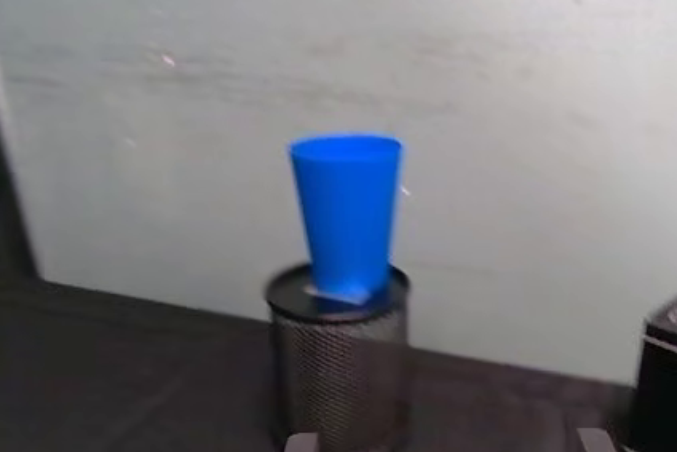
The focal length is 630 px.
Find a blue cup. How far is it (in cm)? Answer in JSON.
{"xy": [347, 173], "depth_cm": 31.9}
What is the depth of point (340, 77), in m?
0.711
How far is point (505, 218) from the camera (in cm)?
69.7
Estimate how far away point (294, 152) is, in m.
0.334
